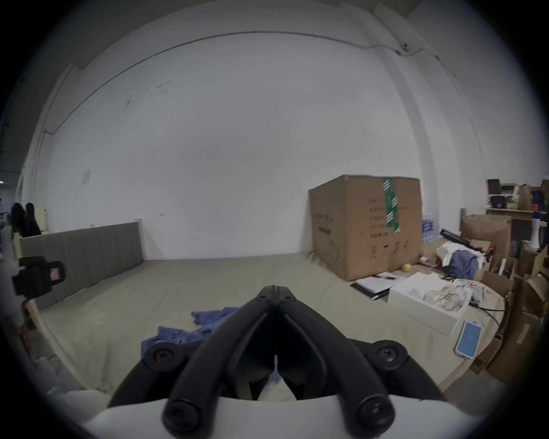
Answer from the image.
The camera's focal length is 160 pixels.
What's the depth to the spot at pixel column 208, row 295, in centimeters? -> 62.8
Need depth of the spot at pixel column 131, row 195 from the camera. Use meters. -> 1.173
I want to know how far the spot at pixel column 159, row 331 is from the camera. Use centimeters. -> 34.2
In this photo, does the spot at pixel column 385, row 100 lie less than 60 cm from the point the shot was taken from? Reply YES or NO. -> NO.
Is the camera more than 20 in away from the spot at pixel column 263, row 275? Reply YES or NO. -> YES.
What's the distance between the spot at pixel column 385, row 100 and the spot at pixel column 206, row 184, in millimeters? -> 2194
